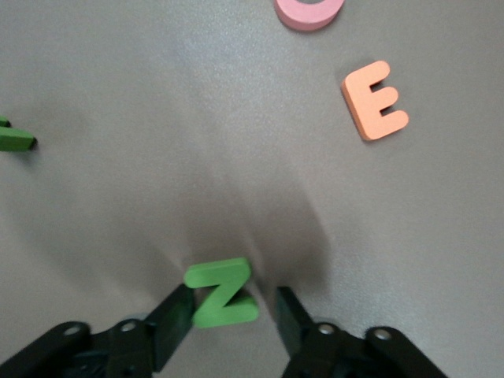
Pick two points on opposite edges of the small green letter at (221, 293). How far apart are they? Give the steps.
True size ≈ 3.0 cm
Edges: (215, 261), (227, 324)
Apparent size = √((227 - 215)² + (324 - 261)²) = 64 px
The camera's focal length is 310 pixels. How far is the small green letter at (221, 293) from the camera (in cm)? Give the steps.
Distance = focal length × true size / apparent size = 310 × 3.0 / 64 = 14.5 cm
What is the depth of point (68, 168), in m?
0.15
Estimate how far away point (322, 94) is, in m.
0.14
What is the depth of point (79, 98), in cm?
14.4
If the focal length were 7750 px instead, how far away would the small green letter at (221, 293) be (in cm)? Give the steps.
Distance = focal length × true size / apparent size = 7750 × 3.0 / 64 = 363.3 cm
